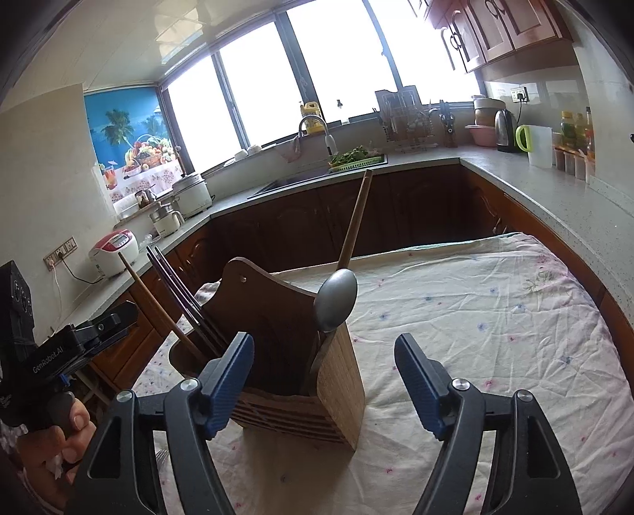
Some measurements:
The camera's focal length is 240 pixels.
(1) How far apart, point to point, are point (351, 114) and point (352, 66)? (Unit: cm) Number only.
Solution: 40.6
(2) Depth-wise, how much farther is point (351, 114) than point (386, 166)? (Unit: cm) Number only.
Solution: 48.8
(3) Is point (352, 66) farther from the camera than point (255, 319), or is it the other way around?
Solution: point (352, 66)
(4) How far away from the viewer does point (398, 205) sit? (Unit: cm) Number only.
Solution: 111.1
(5) What depth does the camera see point (477, 135) at? (Unit: cm) Number only.
Solution: 105.4
(6) Is the separation between point (371, 117) and the camera under 300 cm?
Solution: Yes.
(7) Report the point-to-point distance between point (477, 135) and point (386, 166). (Unit: cm) Number only.
Solution: 70.0
(8) In the actual world, point (371, 117) is how far from point (398, 205)? (Unit: cm) Number only.
Solution: 79.1
